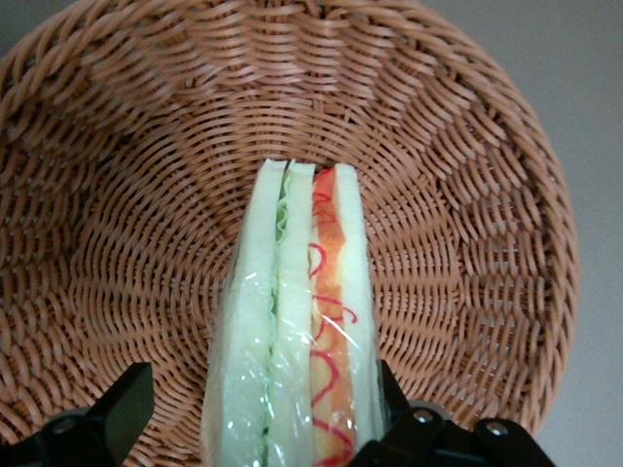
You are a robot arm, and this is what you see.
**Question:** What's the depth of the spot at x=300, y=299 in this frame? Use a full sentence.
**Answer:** The spot at x=300, y=299 appears at a camera distance of 13.7 cm.

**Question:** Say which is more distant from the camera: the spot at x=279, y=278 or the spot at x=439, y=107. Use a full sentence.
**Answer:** Ranking the spot at x=279, y=278 and the spot at x=439, y=107 by depth, the farther comes out as the spot at x=439, y=107.

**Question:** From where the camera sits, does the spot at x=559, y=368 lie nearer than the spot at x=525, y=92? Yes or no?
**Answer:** Yes.

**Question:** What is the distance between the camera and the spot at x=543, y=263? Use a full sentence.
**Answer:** In camera coordinates, the spot at x=543, y=263 has a depth of 18.2 cm.

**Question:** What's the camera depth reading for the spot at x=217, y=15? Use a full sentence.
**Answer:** The spot at x=217, y=15 has a depth from the camera of 15.9 cm.

